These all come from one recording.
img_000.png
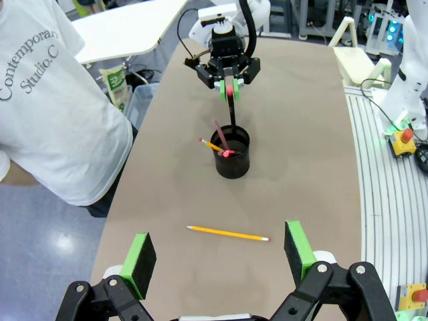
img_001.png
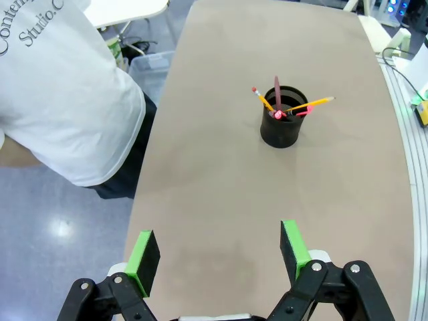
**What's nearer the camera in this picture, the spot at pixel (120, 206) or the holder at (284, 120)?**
holder at (284, 120)

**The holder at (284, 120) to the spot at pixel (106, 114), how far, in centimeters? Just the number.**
40.7

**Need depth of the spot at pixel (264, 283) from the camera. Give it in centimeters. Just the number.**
39.3

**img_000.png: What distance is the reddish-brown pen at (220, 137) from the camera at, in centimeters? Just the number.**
49.0

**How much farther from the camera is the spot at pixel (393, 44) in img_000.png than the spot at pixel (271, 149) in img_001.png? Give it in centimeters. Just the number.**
157.2

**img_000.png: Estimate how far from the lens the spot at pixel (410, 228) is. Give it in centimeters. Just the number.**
55.2

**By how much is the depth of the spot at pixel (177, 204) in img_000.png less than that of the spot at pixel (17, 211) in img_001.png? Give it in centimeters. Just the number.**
100.9

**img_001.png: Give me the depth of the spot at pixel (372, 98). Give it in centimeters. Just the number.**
51.4

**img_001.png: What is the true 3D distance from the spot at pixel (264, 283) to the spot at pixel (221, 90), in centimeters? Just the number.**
43.2

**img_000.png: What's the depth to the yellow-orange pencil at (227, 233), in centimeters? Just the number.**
50.3

